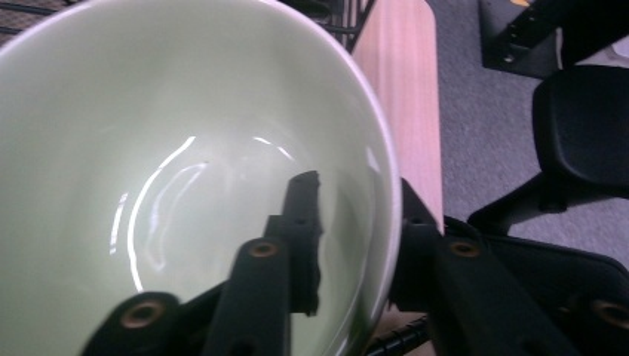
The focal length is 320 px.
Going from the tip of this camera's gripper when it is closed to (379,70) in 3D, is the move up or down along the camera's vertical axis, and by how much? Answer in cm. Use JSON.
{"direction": "up", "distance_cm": 8.3}

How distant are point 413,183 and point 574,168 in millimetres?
97

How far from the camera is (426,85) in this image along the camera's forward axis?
0.234 metres

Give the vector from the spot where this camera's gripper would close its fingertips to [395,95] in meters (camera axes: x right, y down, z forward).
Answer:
(0.047, -0.064, 0.114)

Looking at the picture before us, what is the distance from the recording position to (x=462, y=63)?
106.4 centimetres

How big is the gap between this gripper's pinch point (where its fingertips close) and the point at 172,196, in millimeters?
91

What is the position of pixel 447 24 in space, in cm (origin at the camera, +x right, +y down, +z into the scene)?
(45.9, -52.5, 109.6)

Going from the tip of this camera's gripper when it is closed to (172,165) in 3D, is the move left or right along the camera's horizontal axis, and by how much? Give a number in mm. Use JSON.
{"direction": "left", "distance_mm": 80}

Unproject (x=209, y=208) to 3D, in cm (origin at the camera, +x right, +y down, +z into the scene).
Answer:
(-5.2, 1.6, 16.1)

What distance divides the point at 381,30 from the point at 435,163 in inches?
4.24

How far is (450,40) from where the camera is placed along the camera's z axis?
1081mm

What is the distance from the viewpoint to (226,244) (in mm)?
160

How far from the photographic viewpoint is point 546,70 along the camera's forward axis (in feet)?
3.564

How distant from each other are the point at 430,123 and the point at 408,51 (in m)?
0.059

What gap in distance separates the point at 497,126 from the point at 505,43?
1.028 feet

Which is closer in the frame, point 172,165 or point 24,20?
point 172,165

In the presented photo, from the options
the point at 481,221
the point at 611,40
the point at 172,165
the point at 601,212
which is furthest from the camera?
the point at 601,212

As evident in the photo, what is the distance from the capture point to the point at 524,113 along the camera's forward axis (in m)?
1.052

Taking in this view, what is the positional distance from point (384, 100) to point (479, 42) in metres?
1.101

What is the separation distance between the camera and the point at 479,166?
0.967m

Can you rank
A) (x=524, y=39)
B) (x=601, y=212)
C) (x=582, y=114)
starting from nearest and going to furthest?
(x=582, y=114) < (x=601, y=212) < (x=524, y=39)

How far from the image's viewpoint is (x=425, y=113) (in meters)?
0.228

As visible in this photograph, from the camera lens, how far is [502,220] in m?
0.382

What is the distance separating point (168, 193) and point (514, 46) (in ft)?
4.224

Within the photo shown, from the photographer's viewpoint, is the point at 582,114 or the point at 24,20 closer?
the point at 24,20

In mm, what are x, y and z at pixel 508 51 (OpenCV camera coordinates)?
(663, -429, 1085)

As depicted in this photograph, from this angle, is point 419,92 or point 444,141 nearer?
point 419,92
